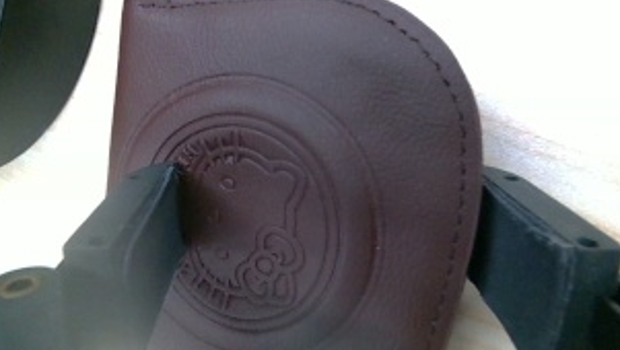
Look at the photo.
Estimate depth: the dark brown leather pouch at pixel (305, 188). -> About 9.1 cm.
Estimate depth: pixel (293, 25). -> About 8.7 cm.
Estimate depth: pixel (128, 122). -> About 8.7 cm.
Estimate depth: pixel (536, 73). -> About 10.3 cm.
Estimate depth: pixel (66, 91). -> About 13.5 cm.
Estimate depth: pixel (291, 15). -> About 8.7 cm.
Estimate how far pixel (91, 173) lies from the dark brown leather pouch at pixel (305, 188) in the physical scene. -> roughly 8.4 cm
